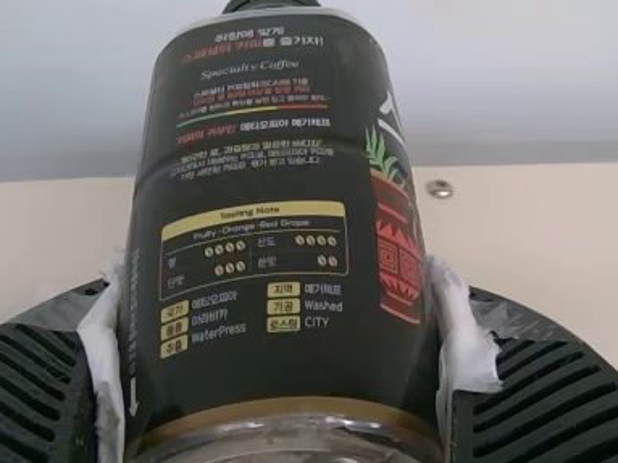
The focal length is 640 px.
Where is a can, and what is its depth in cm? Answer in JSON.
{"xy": [278, 344], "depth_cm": 9.1}
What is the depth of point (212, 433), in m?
0.087
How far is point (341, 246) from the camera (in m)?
0.100
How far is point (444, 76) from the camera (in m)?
0.361
